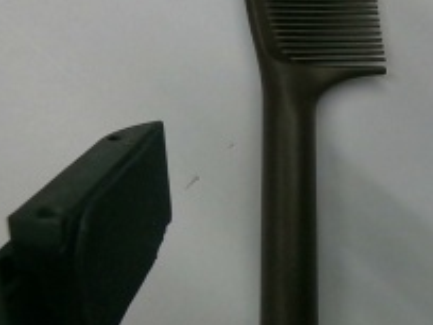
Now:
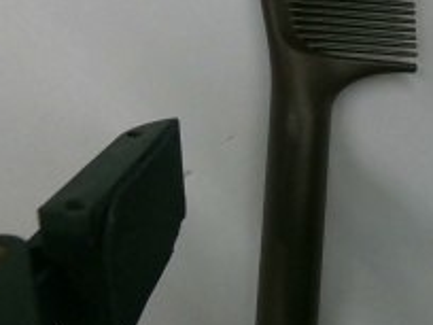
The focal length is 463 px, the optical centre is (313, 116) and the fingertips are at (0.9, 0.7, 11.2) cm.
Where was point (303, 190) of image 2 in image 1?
[294, 190]
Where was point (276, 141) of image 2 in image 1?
[268, 146]
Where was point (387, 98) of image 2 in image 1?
[363, 99]
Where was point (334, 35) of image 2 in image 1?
[310, 42]
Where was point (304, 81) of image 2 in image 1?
[288, 86]
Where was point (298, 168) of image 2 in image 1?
[288, 170]
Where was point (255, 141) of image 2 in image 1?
[251, 145]
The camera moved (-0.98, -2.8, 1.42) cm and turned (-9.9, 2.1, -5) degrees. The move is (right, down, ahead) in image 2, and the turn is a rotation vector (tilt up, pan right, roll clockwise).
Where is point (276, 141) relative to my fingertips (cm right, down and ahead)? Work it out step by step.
Match in image 1: (268, 146)
Lens distortion: small
With the camera's turn undone = (268, 146) rotated by (9.9, -2.1, 5) degrees = (252, 61)
Disparity in y = 61 - 141 = -80 px
Pixels from centre = 61 - 116 = -55 px
Depth = (focal length × move down - pixels from centre × move ahead) / disparity = (463 × (-2.8) - (-55) × 1.42) / (-80) = (-1296.4 - (-78.1)) / (-80) = -1218.3 / (-80) = 15.2 cm
Right of the camera = (x - centre x) × depth / focal length = (276 - 313) × 15.2 / 463 = -1.2 cm
Down from the camera = (y - centre y) × depth / focal length = (141 - 116) × 15.2 / 463 = 0.8 cm
From the fingertips = (right, down, depth) - fingertips = (-1.2, 0.8, 15.2) - (0.9, 0.7, 11.2) = (-2.1, 0.1, 4.0) cm
If I closed now, would that point be between the fingertips? no
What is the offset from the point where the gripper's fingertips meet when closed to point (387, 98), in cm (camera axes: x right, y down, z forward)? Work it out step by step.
Match in image 1: (363, 99)
Lens distortion: small
With the camera's turn undone = (363, 99) rotated by (9.9, -2.1, 5) degrees = (352, 22)
Disparity in y = 22 - 98 = -76 px
Pixels from centre = 22 - 116 = -94 px
Depth = (focal length × move down - pixels from centre × move ahead) / disparity = (463 × (-2.8) - (-94) × 1.42) / (-76) = (-1296.4 - (-133.48)) / (-76) = -1162.92 / (-76) = 15.3 cm
Right of the camera = (x - centre x) × depth / focal length = (387 - 313) × 15.3 / 463 = 2.4 cm
Down from the camera = (y - centre y) × depth / focal length = (98 - 116) × 15.3 / 463 = -0.6 cm
From the fingertips = (right, down, depth) - fingertips = (2.4, -0.6, 15.3) - (0.9, 0.7, 11.2) = (1.5, -1.3, 4.1) cm
If I closed now, would that point be between the fingertips? no
